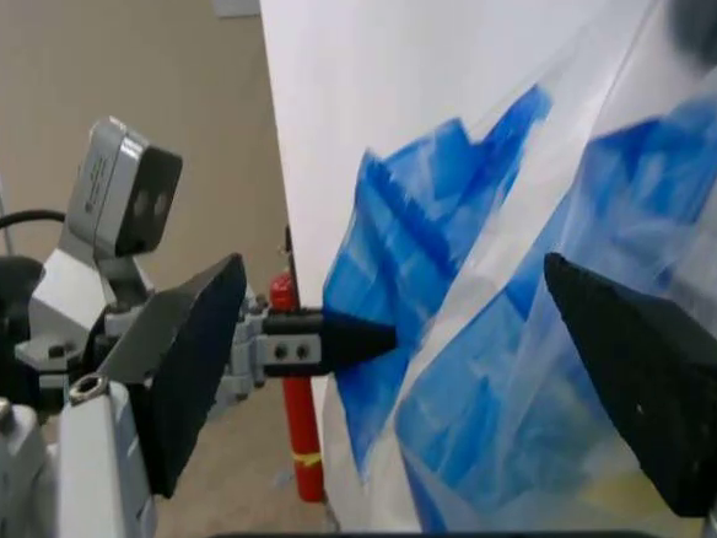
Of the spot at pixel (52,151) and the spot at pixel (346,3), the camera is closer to the spot at pixel (346,3).
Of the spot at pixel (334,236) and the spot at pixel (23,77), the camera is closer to the spot at pixel (334,236).
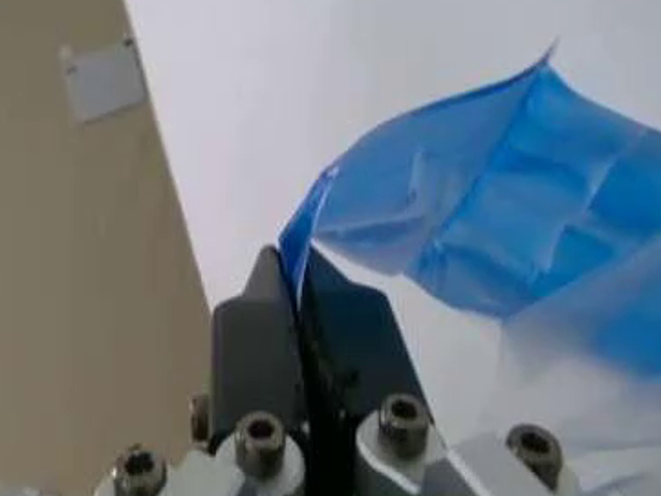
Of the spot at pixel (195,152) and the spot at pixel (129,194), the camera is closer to the spot at pixel (195,152).
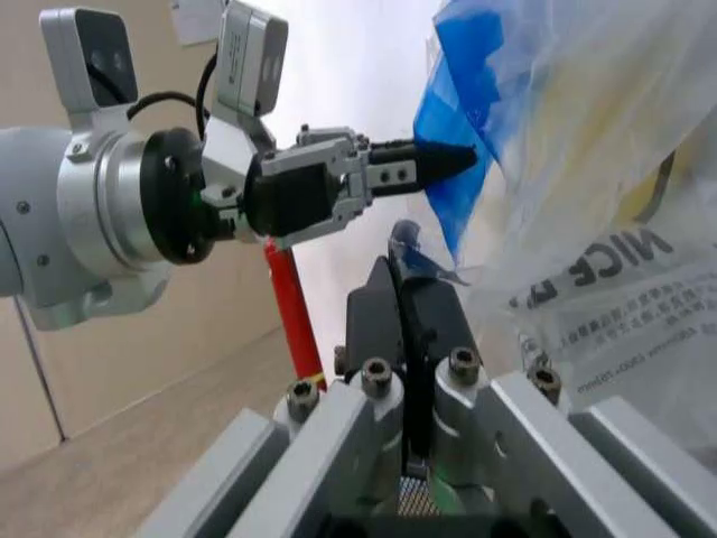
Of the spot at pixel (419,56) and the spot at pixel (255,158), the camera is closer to the spot at pixel (255,158).
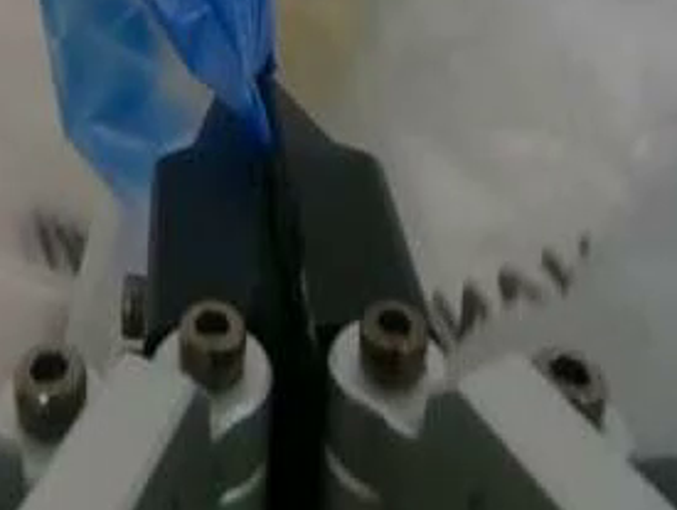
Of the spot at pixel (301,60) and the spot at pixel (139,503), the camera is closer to the spot at pixel (139,503).
